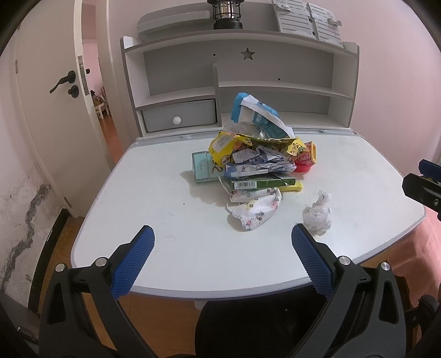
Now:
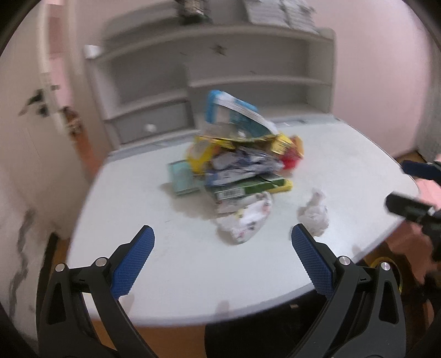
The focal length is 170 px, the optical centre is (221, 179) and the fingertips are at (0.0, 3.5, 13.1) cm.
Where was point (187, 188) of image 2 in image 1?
[206, 177]
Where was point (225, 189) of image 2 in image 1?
[240, 181]
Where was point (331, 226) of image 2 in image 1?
[333, 228]
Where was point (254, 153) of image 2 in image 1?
[270, 152]
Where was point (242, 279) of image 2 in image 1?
[243, 263]
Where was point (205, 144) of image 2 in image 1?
[227, 138]
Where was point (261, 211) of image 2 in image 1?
[270, 205]
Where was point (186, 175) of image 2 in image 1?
[206, 165]
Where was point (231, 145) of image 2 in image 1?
[250, 142]
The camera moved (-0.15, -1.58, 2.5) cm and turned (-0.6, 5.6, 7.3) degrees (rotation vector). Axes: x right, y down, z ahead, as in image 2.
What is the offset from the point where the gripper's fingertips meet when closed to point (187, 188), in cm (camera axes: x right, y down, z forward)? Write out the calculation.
Same point in image 1: (206, 177)
Lens distortion: small
Corrected for the turn = (206, 177) rotated by (0.6, -5.6, -7.3) degrees = (189, 178)
Disparity in y = 178 - 188 = -10 px
Pixels from centre = 178 - 179 = -1 px
Depth = (focal length * move down - pixels from centre * move ahead) / disparity = (170 * (-1.58) - (-1) * 2.5) / (-10) = (-268.6 - (-2.5)) / (-10) = -266.1 / (-10) = 26.6 cm
Right of the camera = (x - centre x) * depth / focal length = (187 - 221) * 26.6 / 170 = -5.3 cm
Down from the camera = (y - centre y) * depth / focal length = (188 - 179) * 26.6 / 170 = 1.4 cm
Offset = (right, down, depth) - fingertips = (-5.3, 1.4, 26.6) - (0.0, 3.5, 13.1) = (-5.3, -2.1, 13.5) cm
Between the fingers? no
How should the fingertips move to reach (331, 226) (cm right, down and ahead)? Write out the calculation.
Same point in image 1: (333, 228)
Lens distortion: too large to triangulate
Depth ≈ 19.8 cm
Right of the camera ≈ 15.7 cm
Down from the camera ≈ 6.7 cm
Offset = (right, down, depth) - fingertips = (15.7, 6.7, 19.8) - (0.0, 3.5, 13.1) = (15.7, 3.2, 6.7) cm
Between the fingers? no
